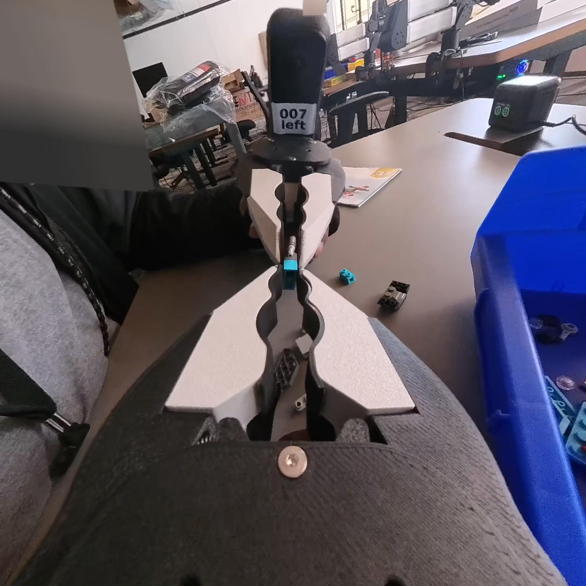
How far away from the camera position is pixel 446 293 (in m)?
0.217

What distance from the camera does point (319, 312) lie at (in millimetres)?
98

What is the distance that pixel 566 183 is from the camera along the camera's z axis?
15.0 cm

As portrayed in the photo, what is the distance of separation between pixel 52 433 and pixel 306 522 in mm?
247

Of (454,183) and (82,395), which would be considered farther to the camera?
(454,183)

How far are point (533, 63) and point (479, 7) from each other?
8.673 feet

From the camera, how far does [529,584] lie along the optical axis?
0.038m

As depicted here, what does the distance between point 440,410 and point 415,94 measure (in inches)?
66.15

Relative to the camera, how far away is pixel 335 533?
42 mm

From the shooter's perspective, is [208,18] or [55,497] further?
[208,18]

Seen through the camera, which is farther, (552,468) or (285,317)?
(285,317)

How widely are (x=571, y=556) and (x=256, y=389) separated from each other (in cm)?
10.7

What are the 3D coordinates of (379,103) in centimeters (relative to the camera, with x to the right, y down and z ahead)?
(118.2, -259.0, 335.7)

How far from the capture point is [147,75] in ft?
10.223

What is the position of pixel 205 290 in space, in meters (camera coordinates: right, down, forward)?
(-0.114, -0.004, 0.320)

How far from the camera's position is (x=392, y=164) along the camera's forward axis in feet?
1.447

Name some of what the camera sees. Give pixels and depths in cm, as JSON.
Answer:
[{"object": "small teal brick", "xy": [290, 273], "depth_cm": 14.4}, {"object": "grey pin", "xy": [291, 248], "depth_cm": 15.1}]

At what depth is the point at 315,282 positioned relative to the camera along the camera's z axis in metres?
0.119
